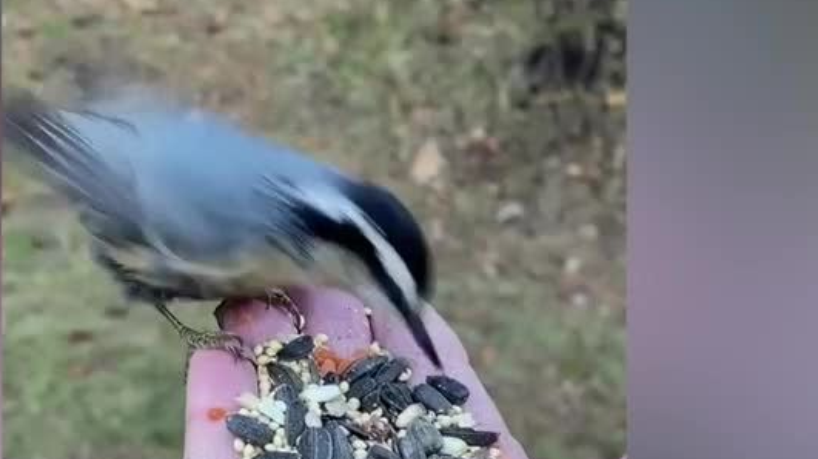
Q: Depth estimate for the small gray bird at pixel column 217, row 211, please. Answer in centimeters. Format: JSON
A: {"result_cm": 28.0}
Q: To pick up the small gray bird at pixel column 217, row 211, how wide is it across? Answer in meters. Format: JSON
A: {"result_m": 0.046}
